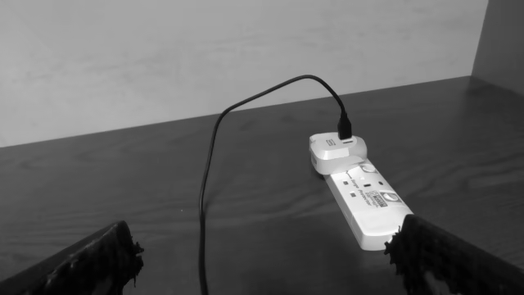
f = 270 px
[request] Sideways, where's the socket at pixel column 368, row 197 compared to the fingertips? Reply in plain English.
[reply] Measured left/right from the fingertips, the socket at pixel column 368, row 197 sits 12.1 centimeters to the right.
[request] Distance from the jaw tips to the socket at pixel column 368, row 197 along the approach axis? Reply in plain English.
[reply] Along where the gripper points, the separation between its tips and the socket at pixel column 368, row 197 is 17.6 centimeters.
